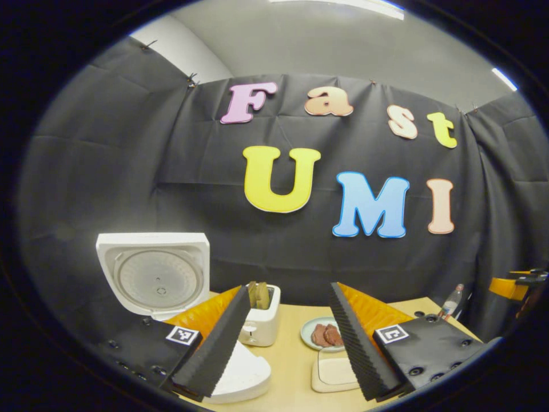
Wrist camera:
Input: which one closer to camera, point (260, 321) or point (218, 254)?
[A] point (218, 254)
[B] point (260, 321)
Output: [B]
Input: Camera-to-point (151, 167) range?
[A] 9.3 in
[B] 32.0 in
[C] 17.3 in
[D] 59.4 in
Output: [B]
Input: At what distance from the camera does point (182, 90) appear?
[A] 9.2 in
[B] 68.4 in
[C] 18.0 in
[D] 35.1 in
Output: [D]
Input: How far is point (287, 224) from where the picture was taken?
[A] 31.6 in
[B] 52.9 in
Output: [A]
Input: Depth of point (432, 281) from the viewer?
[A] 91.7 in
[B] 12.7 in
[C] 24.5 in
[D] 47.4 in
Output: [C]
